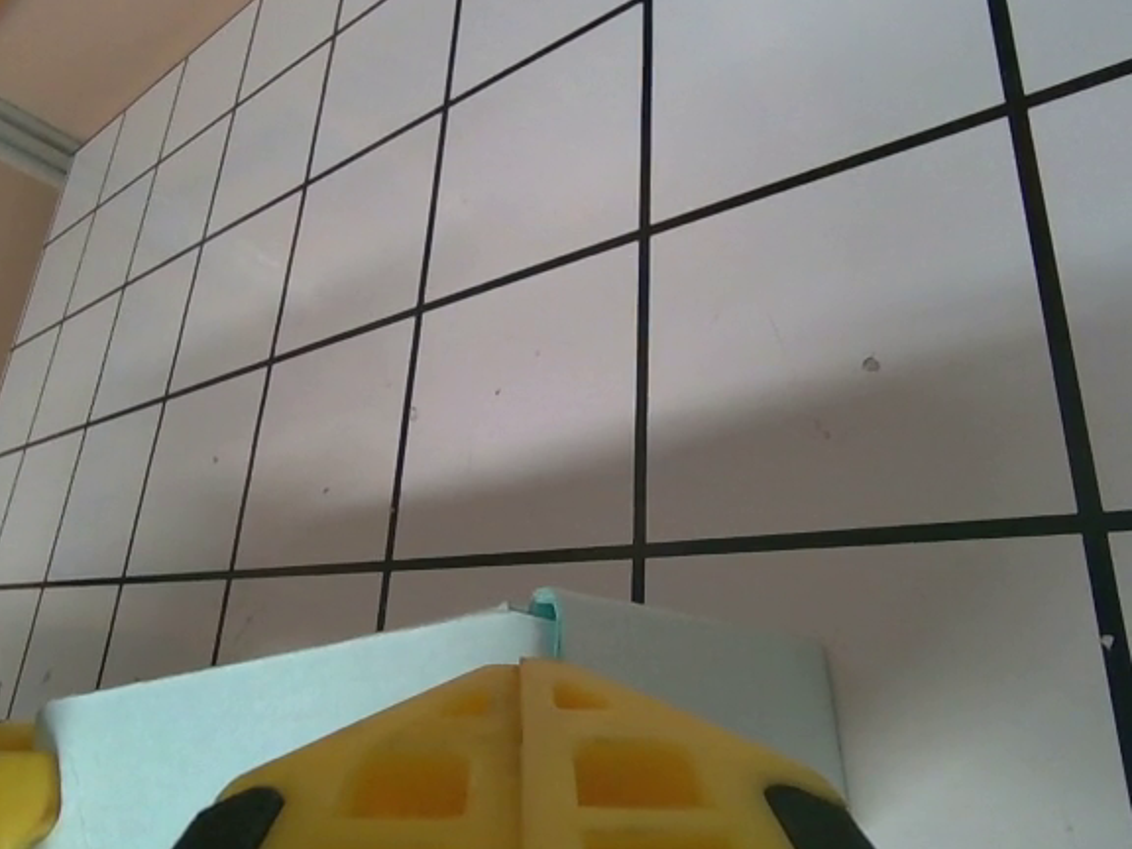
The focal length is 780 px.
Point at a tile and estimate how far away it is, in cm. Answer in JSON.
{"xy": [849, 354], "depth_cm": 18.9}
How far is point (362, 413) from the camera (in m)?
0.308
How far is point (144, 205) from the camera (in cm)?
54.7
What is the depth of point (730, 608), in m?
0.189
